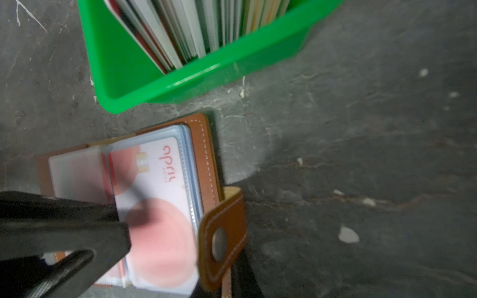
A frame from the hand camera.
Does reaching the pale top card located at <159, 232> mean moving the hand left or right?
left
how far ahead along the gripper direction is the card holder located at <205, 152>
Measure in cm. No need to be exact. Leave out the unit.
2
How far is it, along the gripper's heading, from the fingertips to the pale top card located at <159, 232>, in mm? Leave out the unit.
9
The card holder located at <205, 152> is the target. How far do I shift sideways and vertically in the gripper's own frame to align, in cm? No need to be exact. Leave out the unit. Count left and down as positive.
(+1, -4)
